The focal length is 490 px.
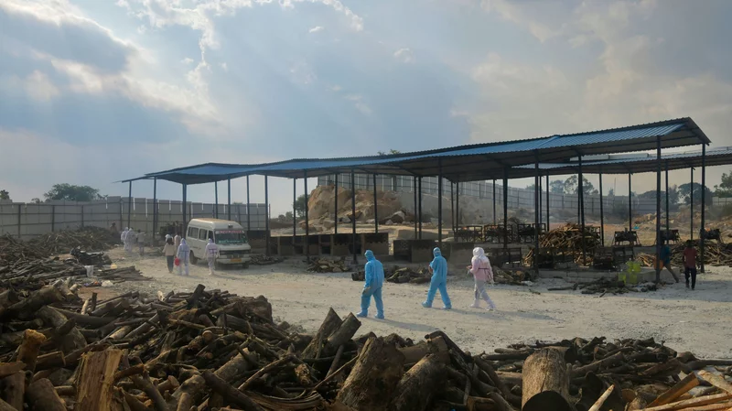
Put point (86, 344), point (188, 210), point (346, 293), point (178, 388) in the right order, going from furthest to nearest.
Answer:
point (188, 210) → point (346, 293) → point (86, 344) → point (178, 388)

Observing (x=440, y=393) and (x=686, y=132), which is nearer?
(x=440, y=393)

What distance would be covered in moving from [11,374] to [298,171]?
2431 cm

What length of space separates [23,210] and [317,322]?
33.4 metres

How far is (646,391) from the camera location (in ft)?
19.1

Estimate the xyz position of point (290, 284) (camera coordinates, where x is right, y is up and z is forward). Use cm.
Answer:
(-272, -283, 1781)

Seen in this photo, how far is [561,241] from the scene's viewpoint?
22.8 meters

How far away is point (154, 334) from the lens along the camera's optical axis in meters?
6.94

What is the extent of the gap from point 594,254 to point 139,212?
117 feet

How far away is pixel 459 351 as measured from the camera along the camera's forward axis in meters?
6.04

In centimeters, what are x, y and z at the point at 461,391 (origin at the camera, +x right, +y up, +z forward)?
(103, -199, 530)

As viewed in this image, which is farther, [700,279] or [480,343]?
[700,279]

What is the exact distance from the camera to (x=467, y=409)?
4910 mm

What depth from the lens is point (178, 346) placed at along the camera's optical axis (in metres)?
6.49

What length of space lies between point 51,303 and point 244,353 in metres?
3.55

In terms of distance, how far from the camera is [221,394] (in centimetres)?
455

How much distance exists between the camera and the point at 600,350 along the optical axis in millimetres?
7129

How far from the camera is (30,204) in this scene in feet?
116

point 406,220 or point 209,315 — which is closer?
point 209,315

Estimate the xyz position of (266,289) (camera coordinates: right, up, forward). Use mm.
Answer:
(-3244, -2751, 16156)

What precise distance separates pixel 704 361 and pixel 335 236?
67.9 feet

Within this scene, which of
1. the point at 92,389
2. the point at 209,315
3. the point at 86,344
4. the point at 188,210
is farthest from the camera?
the point at 188,210

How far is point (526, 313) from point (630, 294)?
4.67m
